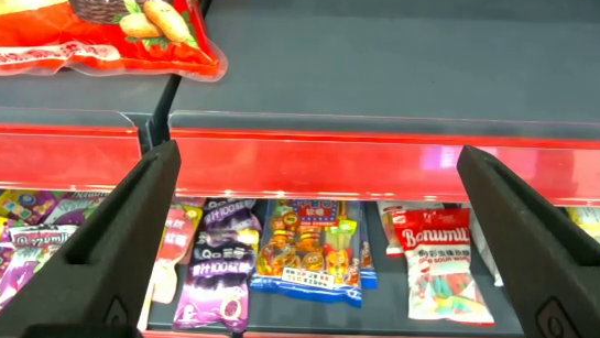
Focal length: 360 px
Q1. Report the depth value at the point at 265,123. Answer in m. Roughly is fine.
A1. It's 0.20 meters away.

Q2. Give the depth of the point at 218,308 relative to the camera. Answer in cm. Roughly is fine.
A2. Approximately 50 centimeters.

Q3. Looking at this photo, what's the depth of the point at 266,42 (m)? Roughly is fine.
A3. It's about 0.25 meters away.

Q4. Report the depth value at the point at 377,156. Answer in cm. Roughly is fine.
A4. 20 centimeters, roughly.

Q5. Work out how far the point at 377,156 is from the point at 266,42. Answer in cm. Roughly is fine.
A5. Just about 12 centimeters.

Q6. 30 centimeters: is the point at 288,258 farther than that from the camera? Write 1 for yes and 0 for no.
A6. 1

